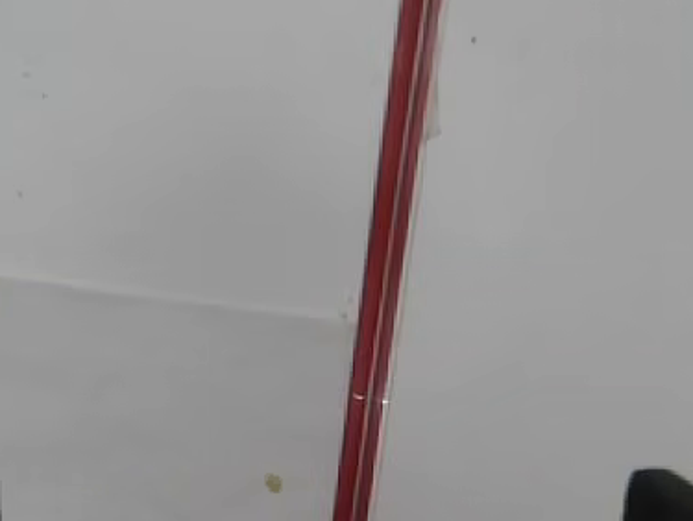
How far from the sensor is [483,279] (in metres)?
0.255

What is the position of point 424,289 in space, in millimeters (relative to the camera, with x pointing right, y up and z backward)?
(22, -8, -254)

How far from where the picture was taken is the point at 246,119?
0.239m

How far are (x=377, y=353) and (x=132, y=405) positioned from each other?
7.1 centimetres

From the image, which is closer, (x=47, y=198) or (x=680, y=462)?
(x=47, y=198)

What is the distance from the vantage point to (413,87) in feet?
0.796

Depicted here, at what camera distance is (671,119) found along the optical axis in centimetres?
25.2

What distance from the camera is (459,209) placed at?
0.822 feet

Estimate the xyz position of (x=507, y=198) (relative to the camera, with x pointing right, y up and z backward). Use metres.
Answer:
(0.044, 0.017, -0.252)

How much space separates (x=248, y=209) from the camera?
24.4cm

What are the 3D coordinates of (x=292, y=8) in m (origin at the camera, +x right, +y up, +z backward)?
(-0.014, 0.065, -0.235)

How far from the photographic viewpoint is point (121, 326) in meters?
0.246

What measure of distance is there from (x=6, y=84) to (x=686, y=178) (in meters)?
0.184

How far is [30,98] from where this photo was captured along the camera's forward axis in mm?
232

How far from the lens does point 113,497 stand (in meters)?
0.255

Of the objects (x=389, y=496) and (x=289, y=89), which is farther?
(x=389, y=496)

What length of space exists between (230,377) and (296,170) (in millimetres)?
61

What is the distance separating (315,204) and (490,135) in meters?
0.051

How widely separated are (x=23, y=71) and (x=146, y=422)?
0.100 meters

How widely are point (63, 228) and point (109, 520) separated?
0.086 m
